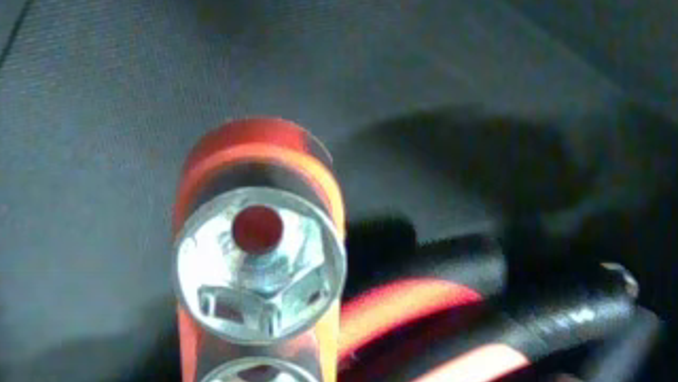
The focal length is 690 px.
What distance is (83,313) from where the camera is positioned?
0.482 ft

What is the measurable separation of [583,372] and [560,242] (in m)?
0.031

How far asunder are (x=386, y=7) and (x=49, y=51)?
0.067 metres

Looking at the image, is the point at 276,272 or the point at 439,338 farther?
the point at 439,338

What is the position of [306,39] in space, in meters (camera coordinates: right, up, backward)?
(-0.007, 0.030, -0.140)

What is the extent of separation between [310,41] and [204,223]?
79 mm

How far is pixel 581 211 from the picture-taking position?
167mm

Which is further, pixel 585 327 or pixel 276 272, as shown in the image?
pixel 585 327

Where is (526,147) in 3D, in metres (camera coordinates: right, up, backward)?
(0.041, 0.010, -0.159)

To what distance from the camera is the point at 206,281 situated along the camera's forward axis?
69 millimetres

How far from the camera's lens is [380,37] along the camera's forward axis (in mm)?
143

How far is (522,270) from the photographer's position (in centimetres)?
17.0

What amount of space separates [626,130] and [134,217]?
0.111 m

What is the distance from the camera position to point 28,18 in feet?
0.412

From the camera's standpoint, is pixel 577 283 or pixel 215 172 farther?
pixel 577 283

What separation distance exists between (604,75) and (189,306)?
0.119 meters

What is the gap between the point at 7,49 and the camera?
127 mm

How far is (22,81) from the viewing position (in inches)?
5.07

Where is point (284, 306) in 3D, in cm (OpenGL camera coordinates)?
(-0.6, -1.2, -7.0)

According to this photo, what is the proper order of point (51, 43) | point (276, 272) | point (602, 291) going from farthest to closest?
1. point (602, 291)
2. point (51, 43)
3. point (276, 272)

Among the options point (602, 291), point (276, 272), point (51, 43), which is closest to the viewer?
point (276, 272)

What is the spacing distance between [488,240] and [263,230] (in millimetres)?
84

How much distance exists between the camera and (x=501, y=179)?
160 millimetres
